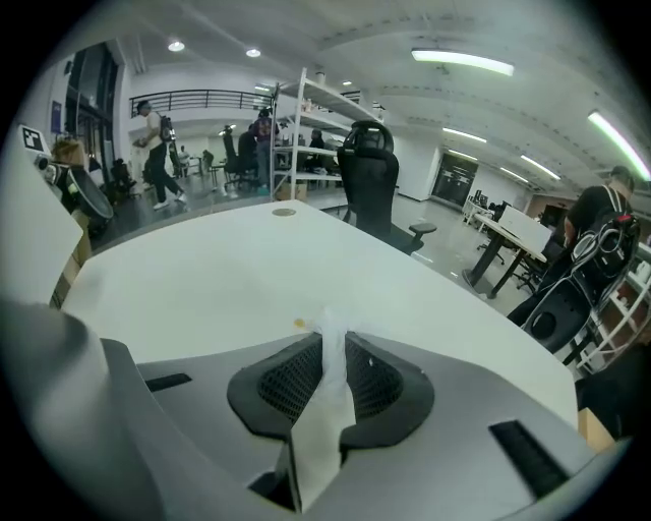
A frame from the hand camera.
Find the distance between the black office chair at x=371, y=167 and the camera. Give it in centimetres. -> 63.1 centimetres
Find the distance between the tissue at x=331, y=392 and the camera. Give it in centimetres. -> 10.0 centimetres
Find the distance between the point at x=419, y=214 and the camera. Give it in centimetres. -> 387.2 centimetres
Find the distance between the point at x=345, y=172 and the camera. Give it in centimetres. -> 82.6 centimetres
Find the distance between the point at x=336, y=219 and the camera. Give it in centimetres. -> 34.8 centimetres
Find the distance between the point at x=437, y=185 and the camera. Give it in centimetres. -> 504.3 centimetres
